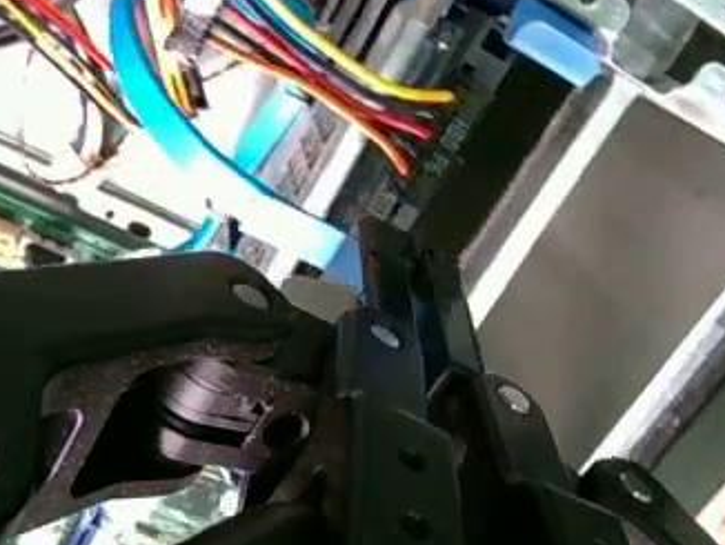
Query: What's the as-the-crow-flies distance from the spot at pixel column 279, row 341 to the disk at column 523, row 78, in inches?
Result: 3.3 inches.
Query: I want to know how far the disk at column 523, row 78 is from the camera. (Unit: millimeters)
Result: 170 millimeters.
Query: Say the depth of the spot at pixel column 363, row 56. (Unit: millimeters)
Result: 210 millimeters.
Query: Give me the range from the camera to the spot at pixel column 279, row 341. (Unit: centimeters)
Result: 11.1 centimeters.
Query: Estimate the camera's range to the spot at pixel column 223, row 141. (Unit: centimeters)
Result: 31.1 centimeters.
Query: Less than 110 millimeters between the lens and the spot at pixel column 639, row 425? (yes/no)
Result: No.
